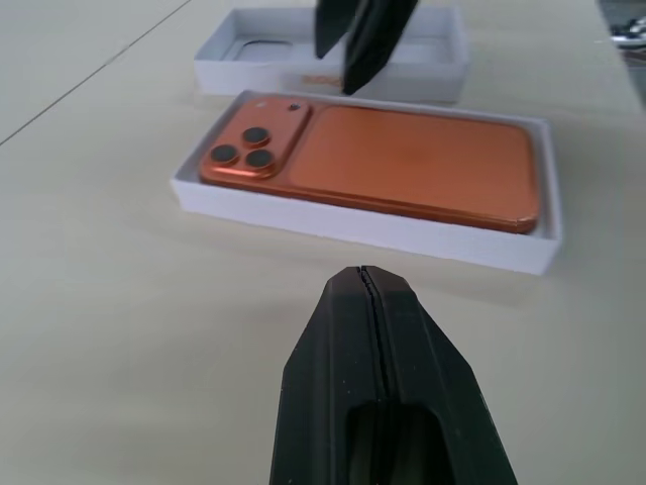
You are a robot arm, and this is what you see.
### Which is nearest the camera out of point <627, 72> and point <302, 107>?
Point <302, 107>

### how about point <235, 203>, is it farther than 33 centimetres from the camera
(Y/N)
N

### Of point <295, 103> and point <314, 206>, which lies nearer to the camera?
Point <314, 206>

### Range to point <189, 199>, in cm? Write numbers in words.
Twenty centimetres

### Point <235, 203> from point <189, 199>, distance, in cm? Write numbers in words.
Three centimetres

